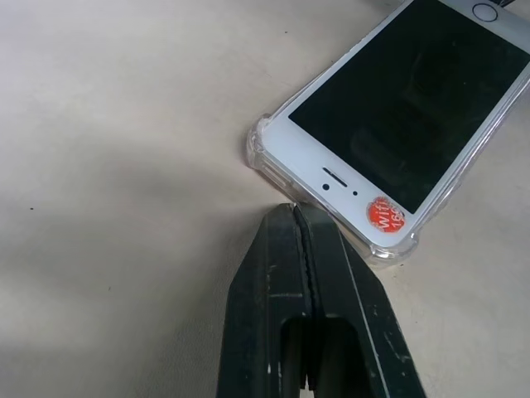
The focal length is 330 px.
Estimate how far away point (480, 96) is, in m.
0.12
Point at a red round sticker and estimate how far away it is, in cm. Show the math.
Pixel: (385, 215)
Edge pixels: (370, 203), (399, 229)
Span in the image = sqrt((399 - 370)**2 + (229 - 203)**2) = 39 px
True span ~ 1.1 cm
Distance from the camera = focal length * true span / span in the image = 330 * 1.1 / 39 = 9.3 cm
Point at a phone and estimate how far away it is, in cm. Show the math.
Pixel: (378, 138)
Edge pixels: (349, 51), (474, 156)
Span in the image = sqrt((474 - 349)**2 + (156 - 51)**2) = 163 px
True span ~ 5.8 cm
Distance from the camera = focal length * true span / span in the image = 330 * 5.8 / 163 = 11.7 cm
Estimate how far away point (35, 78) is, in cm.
11.0
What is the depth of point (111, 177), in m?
0.10
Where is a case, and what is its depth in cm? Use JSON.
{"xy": [378, 256], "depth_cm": 9.3}
